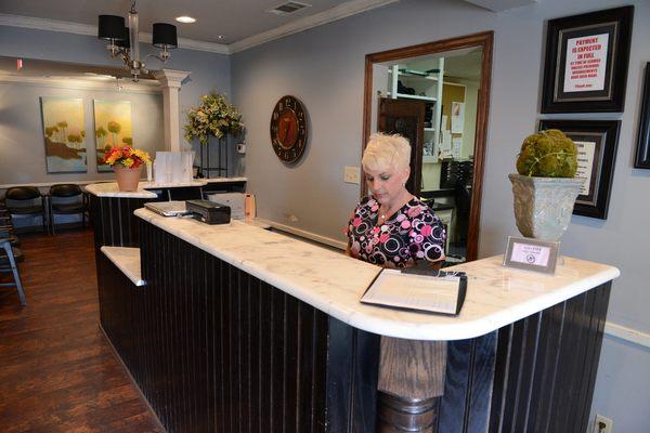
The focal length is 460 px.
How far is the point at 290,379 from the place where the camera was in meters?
1.29

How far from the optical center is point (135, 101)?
27.2 ft

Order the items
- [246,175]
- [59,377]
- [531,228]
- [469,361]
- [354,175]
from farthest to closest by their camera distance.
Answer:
1. [246,175]
2. [354,175]
3. [59,377]
4. [531,228]
5. [469,361]

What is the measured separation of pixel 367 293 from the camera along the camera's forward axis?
3.56 feet

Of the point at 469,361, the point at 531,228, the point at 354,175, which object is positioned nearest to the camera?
the point at 469,361

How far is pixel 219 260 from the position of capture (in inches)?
65.6

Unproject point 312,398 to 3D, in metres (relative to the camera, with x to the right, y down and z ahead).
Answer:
(-0.03, 0.48, 1.20)

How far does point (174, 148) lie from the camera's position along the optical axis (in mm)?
5262

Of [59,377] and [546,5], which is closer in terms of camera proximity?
[546,5]

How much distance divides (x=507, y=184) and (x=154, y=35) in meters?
3.02

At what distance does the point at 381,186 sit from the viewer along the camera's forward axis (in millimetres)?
1915

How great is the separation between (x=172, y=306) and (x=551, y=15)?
2315mm

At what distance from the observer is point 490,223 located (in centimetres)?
264

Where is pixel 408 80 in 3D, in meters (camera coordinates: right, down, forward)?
(0.88, -1.42, 4.78)

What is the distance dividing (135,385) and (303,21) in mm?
3146

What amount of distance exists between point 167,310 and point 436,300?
1544 millimetres

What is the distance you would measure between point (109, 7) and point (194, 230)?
9.39 feet

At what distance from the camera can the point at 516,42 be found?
2.44m

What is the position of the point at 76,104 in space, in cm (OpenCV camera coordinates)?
(-417, -188, 769)

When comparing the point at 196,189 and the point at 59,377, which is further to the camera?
the point at 196,189

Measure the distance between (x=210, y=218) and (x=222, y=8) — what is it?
8.18 ft

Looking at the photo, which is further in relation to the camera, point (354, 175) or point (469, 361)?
point (354, 175)

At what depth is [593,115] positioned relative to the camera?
2.14m
